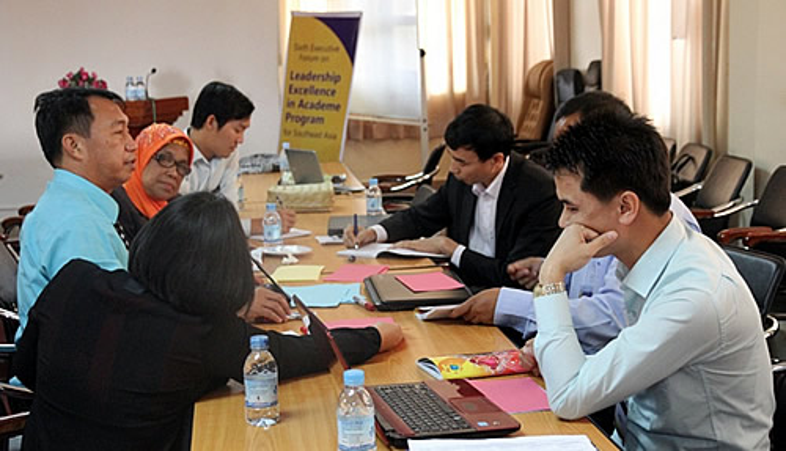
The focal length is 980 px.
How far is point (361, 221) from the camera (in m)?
4.367
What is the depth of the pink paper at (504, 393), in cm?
209.6
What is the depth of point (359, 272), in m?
3.463
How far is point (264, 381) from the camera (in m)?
1.983
